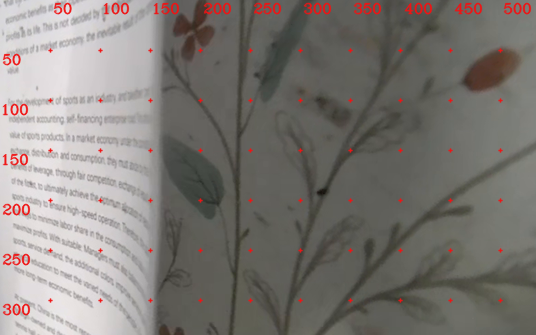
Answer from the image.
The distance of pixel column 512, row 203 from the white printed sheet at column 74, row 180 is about 12.9cm.
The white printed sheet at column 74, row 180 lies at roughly 16.0cm from the camera.
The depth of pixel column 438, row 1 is 10.2cm.
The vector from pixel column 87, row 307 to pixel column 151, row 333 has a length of 3.5cm.
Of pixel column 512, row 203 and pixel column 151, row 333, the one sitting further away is pixel column 151, row 333.
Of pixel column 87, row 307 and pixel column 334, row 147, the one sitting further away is pixel column 87, row 307.
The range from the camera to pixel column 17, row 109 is 17.6cm.
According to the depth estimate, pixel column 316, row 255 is 11.5cm from the camera.
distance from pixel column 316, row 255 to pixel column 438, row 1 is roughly 5.3cm
